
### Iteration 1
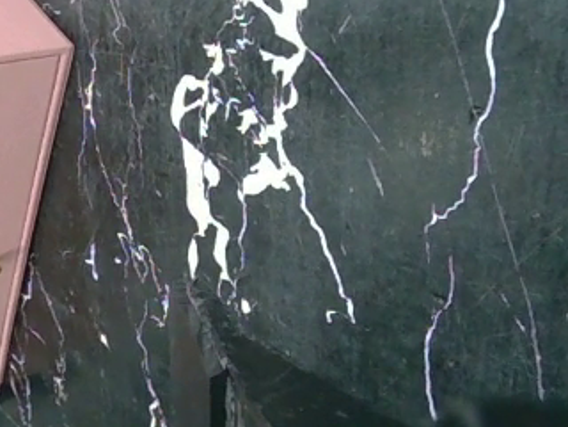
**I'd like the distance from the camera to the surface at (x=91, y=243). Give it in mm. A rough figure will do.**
about 308 millimetres

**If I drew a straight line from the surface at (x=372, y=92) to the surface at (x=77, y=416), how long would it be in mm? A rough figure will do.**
about 236 millimetres

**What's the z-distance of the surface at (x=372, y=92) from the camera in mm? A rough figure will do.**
about 194 millimetres

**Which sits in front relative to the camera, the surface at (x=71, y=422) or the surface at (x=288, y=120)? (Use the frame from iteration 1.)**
the surface at (x=288, y=120)

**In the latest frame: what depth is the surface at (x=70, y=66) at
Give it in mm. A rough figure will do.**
about 286 millimetres


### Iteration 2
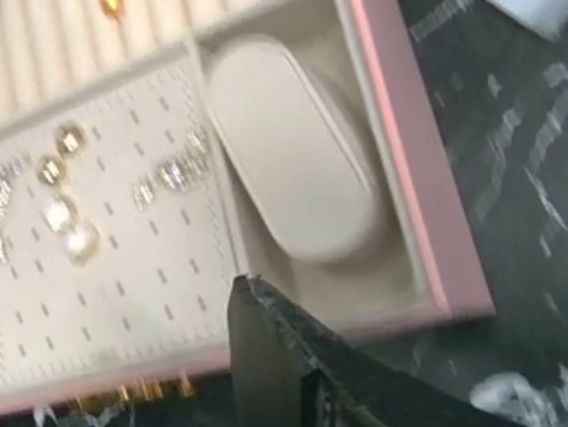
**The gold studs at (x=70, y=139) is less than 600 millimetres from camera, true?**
yes

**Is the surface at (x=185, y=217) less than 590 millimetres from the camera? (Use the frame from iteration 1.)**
yes

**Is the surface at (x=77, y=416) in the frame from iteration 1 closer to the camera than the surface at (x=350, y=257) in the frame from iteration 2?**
no

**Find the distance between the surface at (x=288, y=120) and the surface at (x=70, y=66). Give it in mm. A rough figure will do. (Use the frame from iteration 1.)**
about 113 millimetres

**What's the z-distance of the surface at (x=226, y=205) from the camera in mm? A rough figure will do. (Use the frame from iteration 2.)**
about 240 millimetres

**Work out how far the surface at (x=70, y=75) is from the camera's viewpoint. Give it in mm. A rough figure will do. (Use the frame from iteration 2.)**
about 283 millimetres

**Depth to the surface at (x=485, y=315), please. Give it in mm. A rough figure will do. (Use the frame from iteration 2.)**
about 287 millimetres

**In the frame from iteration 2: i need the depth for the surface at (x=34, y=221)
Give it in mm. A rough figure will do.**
about 271 millimetres

